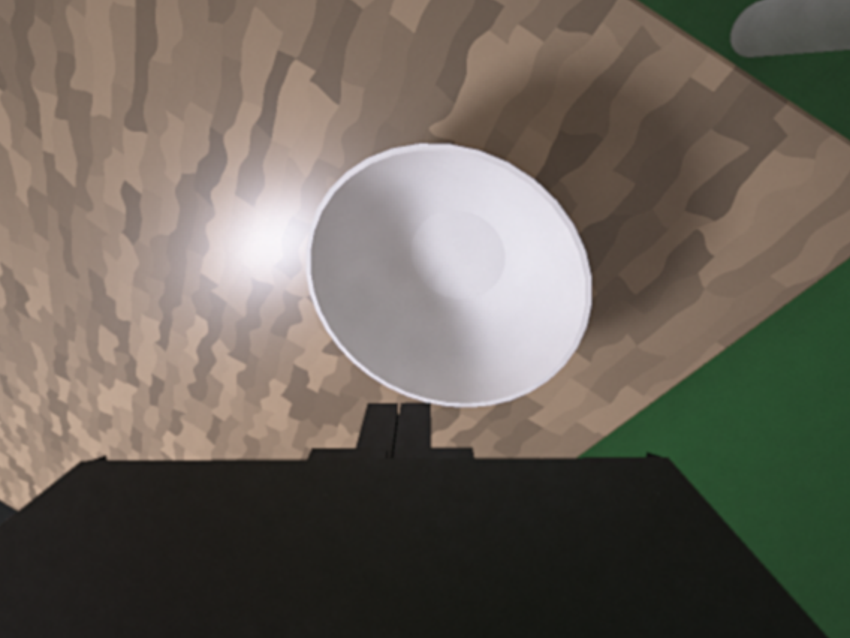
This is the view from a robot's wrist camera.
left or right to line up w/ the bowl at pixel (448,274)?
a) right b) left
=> a
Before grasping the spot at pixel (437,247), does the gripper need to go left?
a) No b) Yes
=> a
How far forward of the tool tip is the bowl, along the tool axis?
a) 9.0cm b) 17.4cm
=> b
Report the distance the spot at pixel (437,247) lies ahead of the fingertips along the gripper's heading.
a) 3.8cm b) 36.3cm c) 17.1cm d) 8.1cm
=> c
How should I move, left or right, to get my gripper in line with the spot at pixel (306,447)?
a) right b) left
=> b
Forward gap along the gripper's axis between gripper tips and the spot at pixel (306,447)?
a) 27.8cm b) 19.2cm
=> a
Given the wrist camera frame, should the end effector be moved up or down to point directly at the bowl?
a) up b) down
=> a
